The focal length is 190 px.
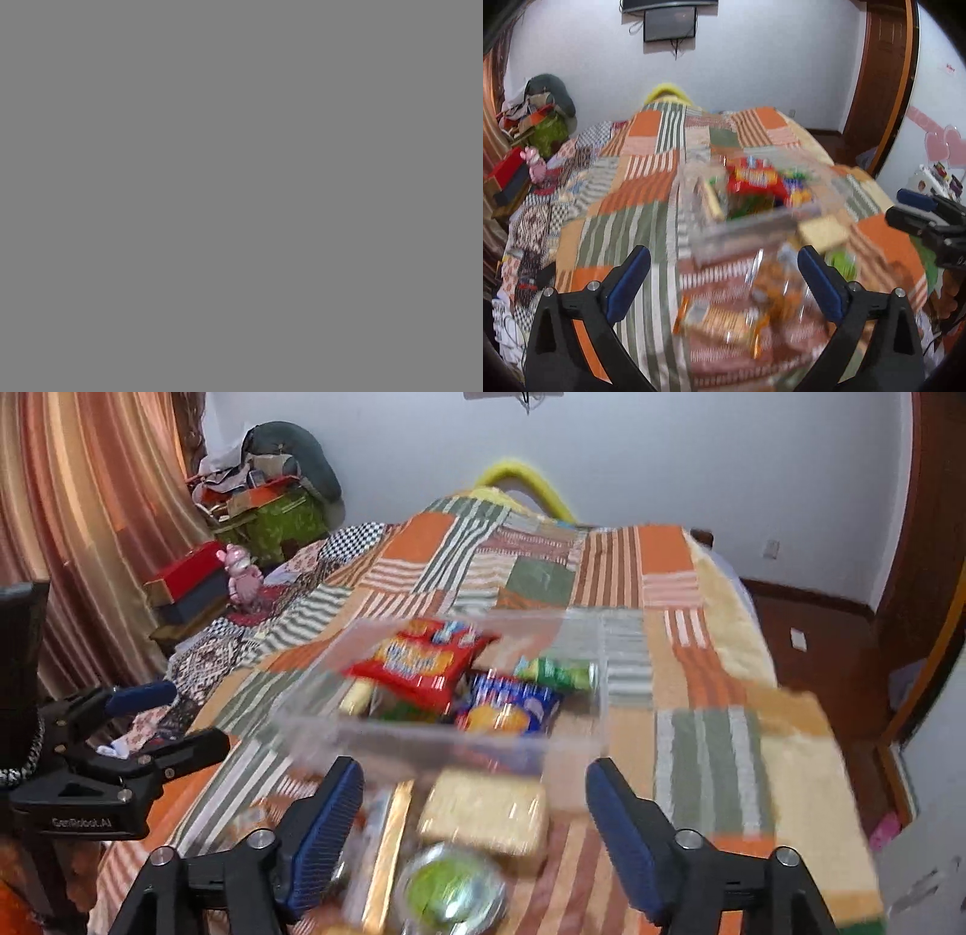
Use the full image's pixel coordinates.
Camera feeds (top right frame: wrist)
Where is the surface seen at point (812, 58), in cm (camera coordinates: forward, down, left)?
(133.5, -138.2, -88.5)

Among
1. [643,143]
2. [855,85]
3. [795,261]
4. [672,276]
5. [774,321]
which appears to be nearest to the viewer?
[774,321]

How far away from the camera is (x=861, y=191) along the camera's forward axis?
34.7 cm

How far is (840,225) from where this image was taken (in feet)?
0.787

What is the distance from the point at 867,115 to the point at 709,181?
223.8 centimetres

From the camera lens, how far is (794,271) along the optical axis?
0.579 feet

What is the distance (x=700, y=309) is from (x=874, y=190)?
472mm

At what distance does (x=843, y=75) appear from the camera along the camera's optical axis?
1505 mm

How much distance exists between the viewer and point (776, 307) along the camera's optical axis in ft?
0.535

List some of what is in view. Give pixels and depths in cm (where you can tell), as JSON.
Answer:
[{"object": "bin", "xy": [740, 238], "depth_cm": 22.7}, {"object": "wooden door", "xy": [881, 70]}]

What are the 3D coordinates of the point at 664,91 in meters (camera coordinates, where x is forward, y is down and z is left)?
(1.295, -0.858, 0.502)

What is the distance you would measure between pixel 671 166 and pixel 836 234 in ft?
1.454

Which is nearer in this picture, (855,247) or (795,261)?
(795,261)

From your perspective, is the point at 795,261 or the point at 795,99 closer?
the point at 795,261

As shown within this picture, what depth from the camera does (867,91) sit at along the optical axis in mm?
1403

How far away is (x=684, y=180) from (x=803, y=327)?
25.8 cm

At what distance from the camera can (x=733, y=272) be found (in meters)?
0.233

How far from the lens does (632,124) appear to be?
0.636 m
